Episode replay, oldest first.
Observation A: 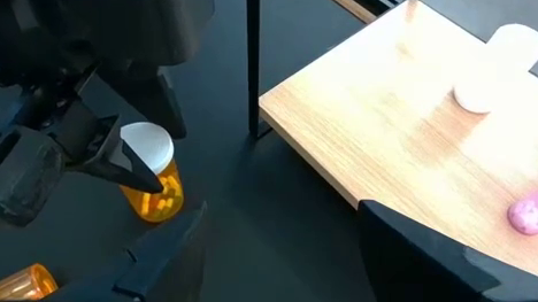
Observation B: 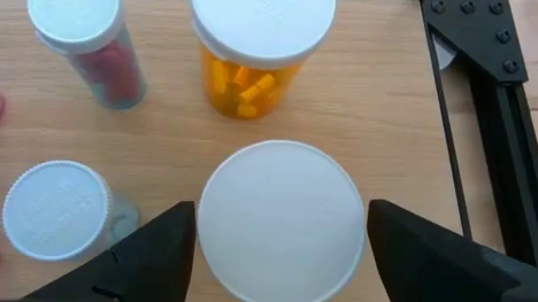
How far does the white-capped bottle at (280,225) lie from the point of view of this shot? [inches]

3.7

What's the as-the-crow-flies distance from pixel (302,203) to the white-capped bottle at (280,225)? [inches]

0.3

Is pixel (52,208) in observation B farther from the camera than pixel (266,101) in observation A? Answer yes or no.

No.

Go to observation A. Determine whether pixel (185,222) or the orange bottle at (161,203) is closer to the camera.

pixel (185,222)

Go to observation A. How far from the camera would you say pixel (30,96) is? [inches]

6.2

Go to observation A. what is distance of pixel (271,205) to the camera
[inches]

11.8

